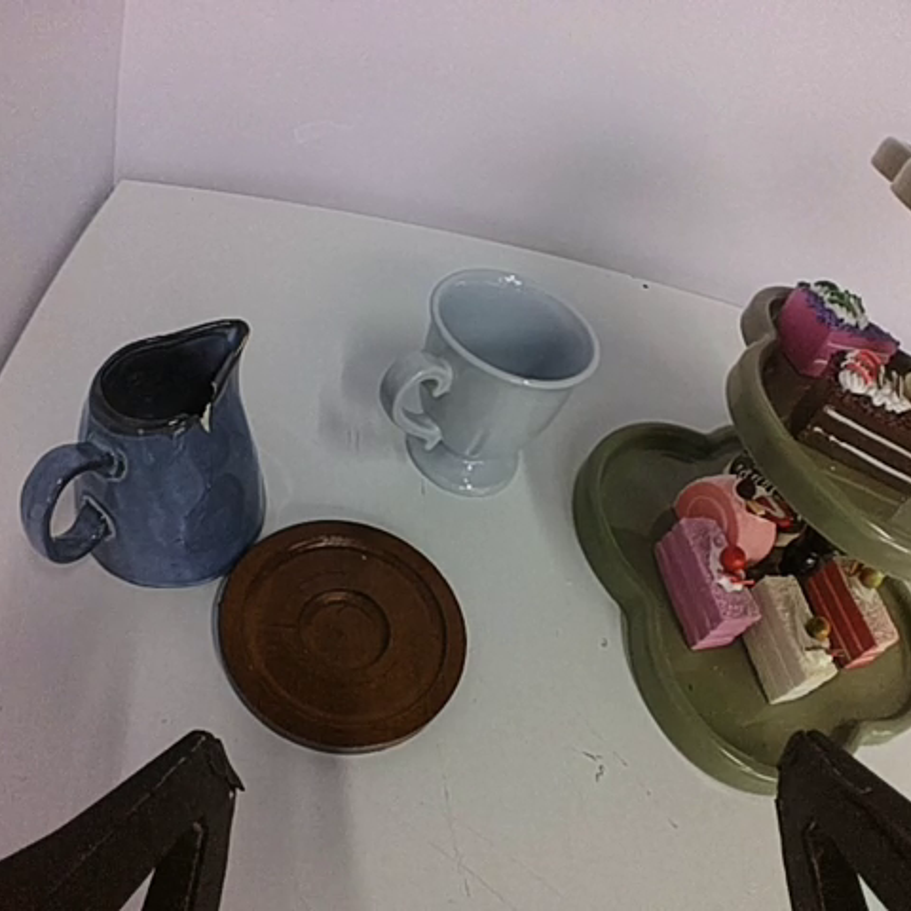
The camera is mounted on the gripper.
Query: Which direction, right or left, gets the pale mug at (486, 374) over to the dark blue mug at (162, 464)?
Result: left
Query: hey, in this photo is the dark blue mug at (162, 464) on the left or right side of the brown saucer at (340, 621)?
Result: left
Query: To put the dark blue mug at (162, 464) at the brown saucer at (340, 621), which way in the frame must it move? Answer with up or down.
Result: down
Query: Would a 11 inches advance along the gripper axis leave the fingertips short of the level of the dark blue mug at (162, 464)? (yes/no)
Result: no
